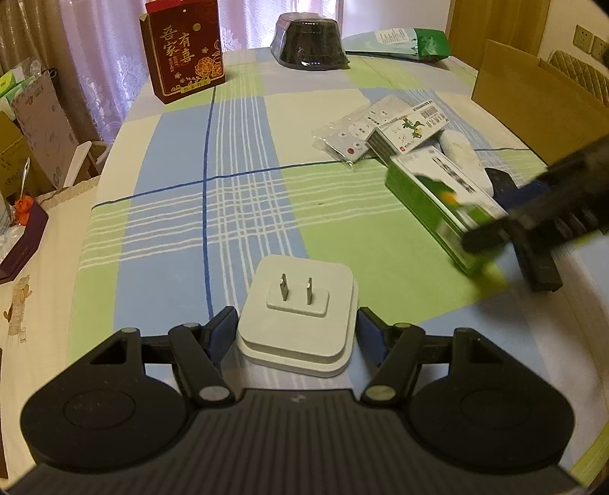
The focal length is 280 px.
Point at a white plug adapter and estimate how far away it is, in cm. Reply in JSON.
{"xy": [300, 320], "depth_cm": 13.5}
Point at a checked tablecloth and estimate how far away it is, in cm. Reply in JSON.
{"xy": [213, 213], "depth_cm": 22.5}
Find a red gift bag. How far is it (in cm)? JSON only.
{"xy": [182, 53], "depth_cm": 31.1}
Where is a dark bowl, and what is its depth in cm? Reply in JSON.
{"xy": [308, 38], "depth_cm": 39.1}
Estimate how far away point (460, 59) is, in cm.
61.7
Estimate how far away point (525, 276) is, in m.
0.183
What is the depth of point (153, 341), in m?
0.083
